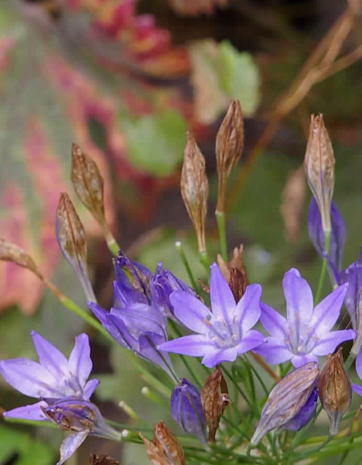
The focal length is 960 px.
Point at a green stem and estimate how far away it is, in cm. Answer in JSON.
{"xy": [322, 268], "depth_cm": 22.9}
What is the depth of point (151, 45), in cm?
36.0
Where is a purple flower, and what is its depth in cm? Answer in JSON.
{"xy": [216, 323], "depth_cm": 21.4}
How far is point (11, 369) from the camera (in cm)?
22.2
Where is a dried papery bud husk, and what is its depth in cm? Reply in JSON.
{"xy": [195, 188], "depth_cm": 23.0}
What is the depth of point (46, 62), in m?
0.361
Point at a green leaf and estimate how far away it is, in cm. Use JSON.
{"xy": [156, 142], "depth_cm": 34.5}
